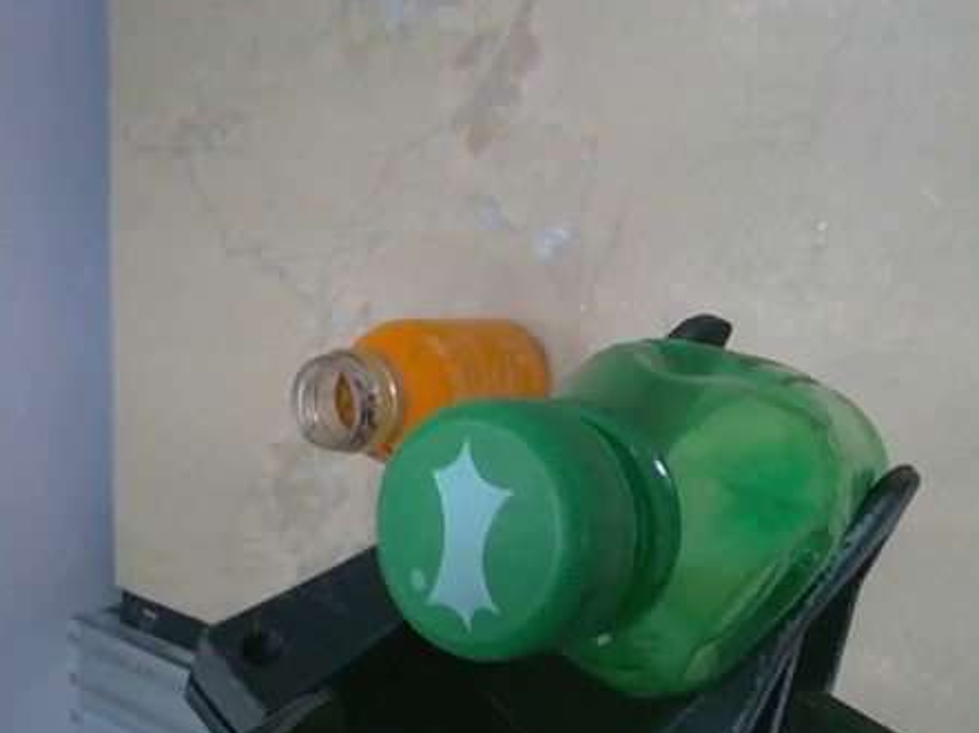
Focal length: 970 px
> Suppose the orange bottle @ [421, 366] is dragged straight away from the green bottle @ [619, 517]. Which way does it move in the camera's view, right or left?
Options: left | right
left
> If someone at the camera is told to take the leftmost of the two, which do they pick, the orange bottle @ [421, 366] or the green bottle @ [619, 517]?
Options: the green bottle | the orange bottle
the orange bottle
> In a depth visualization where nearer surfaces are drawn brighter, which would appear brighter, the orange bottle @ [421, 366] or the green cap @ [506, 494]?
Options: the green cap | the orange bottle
the green cap
